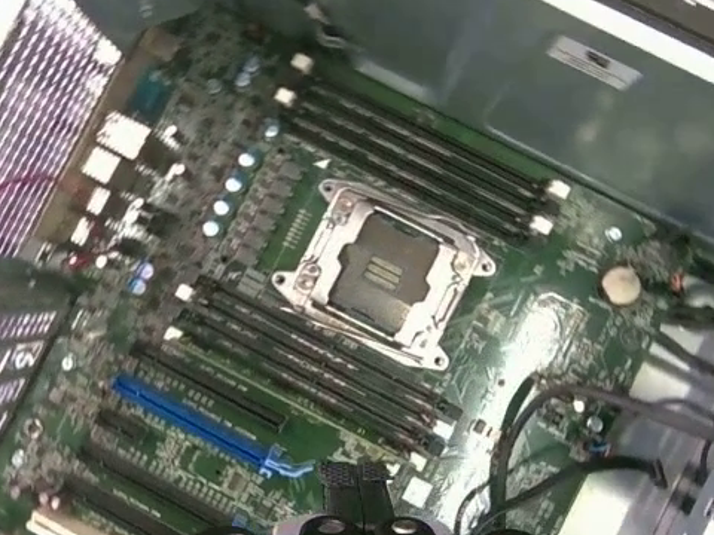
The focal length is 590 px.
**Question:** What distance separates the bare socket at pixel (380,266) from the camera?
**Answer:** 31.3 cm.

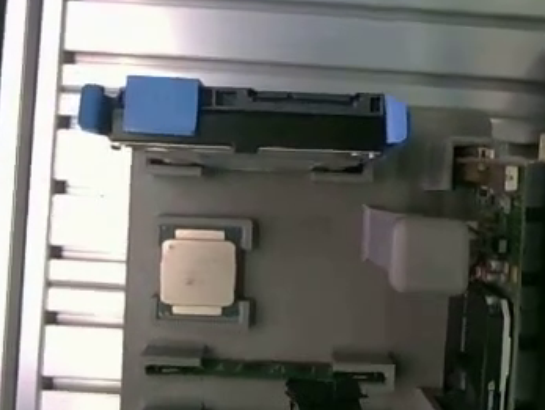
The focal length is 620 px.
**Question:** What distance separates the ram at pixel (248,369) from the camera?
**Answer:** 36.3 cm.

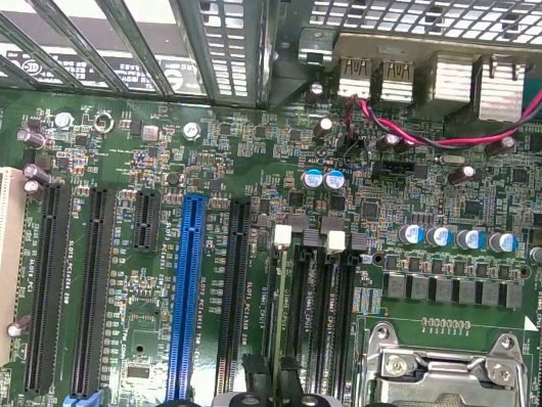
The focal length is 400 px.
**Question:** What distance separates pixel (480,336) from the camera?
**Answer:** 18.1 cm.

